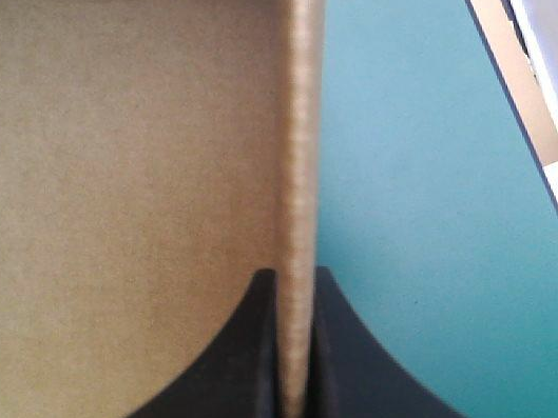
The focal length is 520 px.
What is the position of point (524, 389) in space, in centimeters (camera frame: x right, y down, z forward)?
(11.1, 8.1, 24.2)

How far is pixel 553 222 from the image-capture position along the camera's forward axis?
0.242 metres

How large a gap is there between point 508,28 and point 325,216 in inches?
9.62

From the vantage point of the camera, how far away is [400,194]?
0.241 meters

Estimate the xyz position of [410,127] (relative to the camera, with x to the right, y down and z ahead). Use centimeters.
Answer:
(6.2, -3.8, 24.1)

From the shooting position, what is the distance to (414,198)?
0.790 feet

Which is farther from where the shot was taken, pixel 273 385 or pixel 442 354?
pixel 442 354

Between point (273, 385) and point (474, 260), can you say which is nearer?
point (273, 385)

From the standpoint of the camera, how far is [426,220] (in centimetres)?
24.1

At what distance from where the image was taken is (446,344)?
24.1 centimetres

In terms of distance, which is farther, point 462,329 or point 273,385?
point 462,329

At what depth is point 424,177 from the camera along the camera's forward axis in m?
0.241

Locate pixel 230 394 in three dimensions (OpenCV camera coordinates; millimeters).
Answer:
(-7, 25, 73)

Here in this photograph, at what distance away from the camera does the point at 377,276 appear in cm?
24.1

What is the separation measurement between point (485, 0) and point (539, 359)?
0.868 ft

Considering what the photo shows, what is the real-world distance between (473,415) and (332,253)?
0.095 m

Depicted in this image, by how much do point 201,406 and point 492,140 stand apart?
21.1 cm

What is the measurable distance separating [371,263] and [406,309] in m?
0.026

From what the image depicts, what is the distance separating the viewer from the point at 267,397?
74mm

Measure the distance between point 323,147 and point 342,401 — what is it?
178 millimetres

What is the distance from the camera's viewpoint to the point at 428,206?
241 mm
